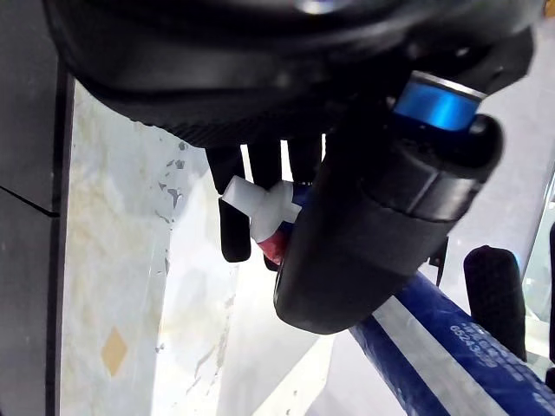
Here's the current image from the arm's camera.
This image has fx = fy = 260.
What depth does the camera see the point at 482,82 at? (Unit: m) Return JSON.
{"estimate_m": 0.050}
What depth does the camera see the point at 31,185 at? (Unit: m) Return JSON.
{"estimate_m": 0.239}
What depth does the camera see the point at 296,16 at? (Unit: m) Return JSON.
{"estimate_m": 0.043}
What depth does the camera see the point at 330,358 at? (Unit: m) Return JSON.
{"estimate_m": 0.638}
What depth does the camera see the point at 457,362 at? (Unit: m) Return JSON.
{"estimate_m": 0.080}
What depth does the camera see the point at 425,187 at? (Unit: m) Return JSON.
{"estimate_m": 0.050}
